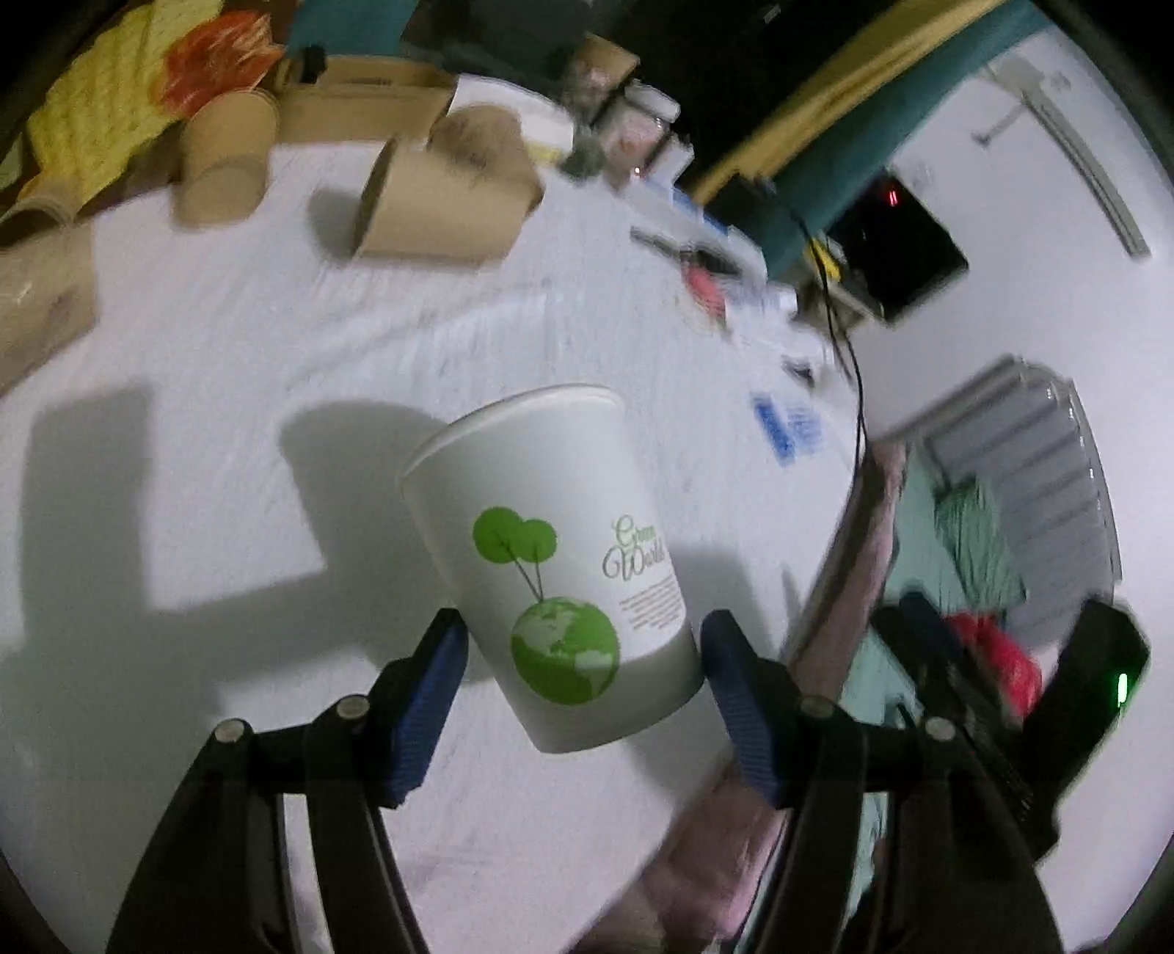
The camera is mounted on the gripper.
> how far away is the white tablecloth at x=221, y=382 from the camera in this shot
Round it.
I'd say 14 centimeters.
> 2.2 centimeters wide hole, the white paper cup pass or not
no
